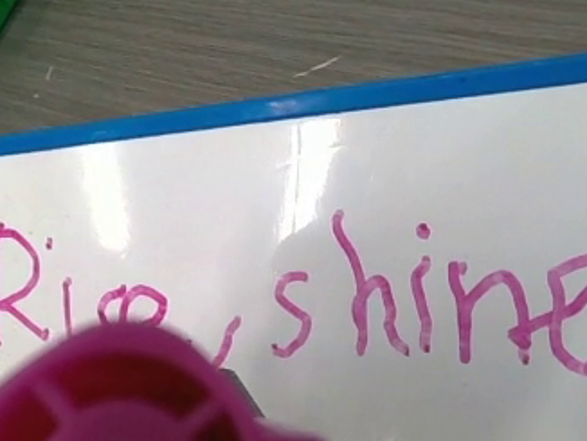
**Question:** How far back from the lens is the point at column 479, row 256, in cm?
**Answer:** 17 cm, roughly.

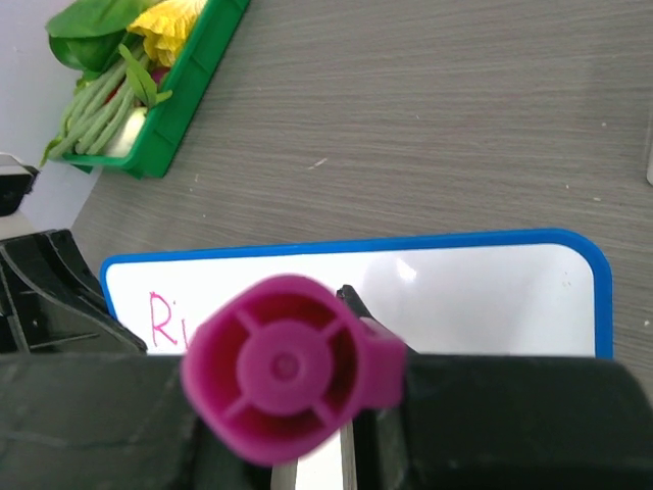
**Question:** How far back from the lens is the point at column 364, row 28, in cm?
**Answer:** 47 cm, roughly.

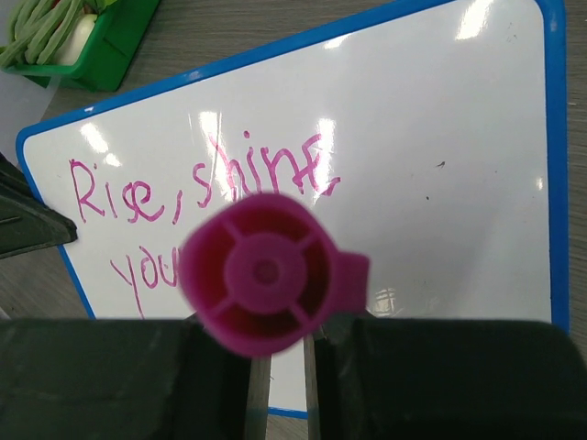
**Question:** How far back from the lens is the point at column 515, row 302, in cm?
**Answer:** 14 cm, roughly.

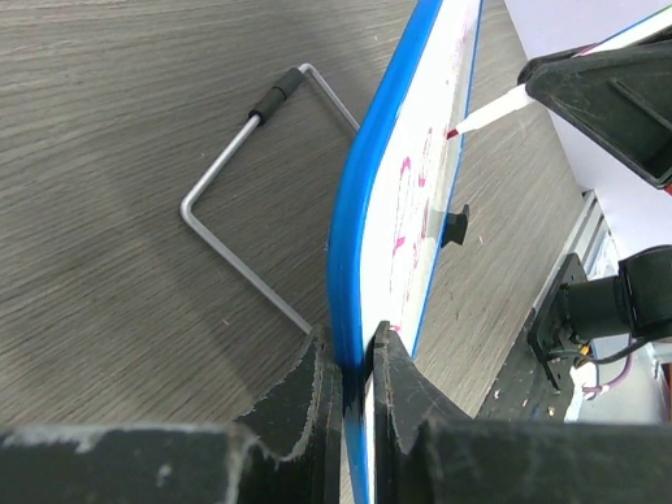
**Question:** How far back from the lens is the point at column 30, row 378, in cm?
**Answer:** 18 cm, roughly.

